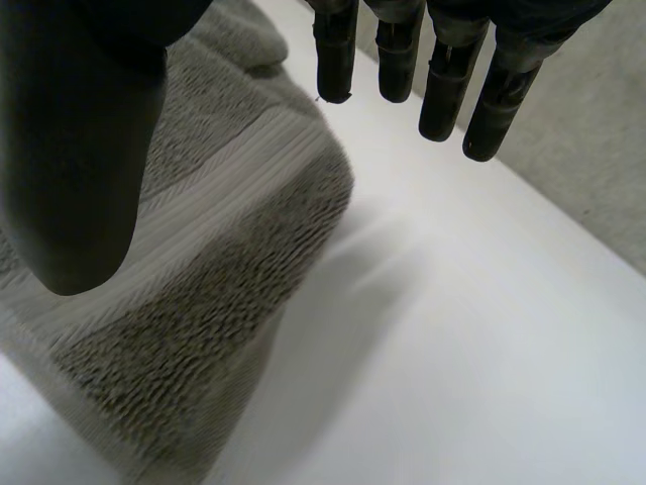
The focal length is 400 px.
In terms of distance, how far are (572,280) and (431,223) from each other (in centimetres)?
16.8

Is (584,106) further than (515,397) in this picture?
Yes

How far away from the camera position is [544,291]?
330 mm

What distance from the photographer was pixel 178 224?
175 millimetres

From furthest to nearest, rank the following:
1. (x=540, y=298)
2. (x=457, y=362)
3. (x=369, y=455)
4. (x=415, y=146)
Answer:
(x=415, y=146), (x=540, y=298), (x=457, y=362), (x=369, y=455)

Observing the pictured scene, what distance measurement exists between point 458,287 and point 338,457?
5.93 inches

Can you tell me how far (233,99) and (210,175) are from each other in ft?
0.167

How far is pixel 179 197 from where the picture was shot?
0.607 feet

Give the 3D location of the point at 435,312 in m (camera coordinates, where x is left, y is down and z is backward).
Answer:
(-0.069, 0.044, -0.237)

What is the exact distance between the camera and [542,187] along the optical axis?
540 mm

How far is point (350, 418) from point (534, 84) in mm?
511

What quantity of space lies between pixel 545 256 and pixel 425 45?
35.5cm

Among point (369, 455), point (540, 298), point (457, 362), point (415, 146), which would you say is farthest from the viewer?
point (415, 146)

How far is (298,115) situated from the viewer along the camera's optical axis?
0.229m

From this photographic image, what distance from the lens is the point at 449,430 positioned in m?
0.188

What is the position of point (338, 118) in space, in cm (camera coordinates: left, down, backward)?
(-1.9, -11.9, -39.4)

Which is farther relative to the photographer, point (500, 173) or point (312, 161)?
point (500, 173)

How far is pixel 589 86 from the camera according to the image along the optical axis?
477 millimetres

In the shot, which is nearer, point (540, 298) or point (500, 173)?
point (540, 298)

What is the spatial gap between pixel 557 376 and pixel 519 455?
82 millimetres

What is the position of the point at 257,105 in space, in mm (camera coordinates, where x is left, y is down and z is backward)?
(34, -75, -222)

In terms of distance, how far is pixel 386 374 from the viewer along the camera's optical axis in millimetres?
192

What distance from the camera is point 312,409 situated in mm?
166
